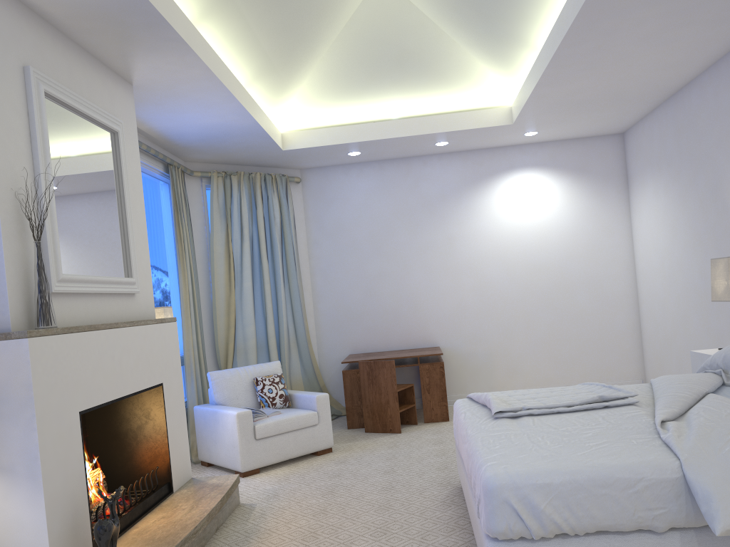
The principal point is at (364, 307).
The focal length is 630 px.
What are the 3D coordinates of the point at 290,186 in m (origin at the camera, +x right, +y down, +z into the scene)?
(-0.74, -1.20, 6.27)

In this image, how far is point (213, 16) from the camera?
358cm

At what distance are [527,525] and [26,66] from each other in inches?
104

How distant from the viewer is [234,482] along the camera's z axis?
357 cm

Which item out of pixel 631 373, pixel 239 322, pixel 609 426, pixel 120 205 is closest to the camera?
pixel 609 426

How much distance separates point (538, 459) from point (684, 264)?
3.52 meters

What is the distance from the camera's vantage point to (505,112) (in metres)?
5.37

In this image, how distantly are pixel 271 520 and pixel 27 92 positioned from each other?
7.70ft

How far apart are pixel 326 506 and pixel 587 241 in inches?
156

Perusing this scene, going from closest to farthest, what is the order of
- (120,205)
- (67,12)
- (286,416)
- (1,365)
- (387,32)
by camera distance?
(1,365) → (67,12) → (120,205) → (286,416) → (387,32)

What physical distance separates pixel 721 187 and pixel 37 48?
13.7 feet

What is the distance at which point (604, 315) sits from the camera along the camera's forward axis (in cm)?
615

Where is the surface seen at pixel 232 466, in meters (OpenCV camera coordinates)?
(-0.91, 1.10, 4.37)

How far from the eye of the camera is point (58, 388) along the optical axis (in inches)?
97.0

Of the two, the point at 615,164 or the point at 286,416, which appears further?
the point at 615,164

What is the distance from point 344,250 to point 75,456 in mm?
4091

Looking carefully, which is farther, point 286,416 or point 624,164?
point 624,164

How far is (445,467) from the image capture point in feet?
13.4

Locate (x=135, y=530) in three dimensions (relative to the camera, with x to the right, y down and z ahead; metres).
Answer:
(-1.05, 1.03, 2.89)

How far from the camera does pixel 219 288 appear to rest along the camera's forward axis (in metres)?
5.65

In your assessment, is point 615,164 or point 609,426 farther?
point 615,164

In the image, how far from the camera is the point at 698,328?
4.87 metres

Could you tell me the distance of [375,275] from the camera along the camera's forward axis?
6315 mm
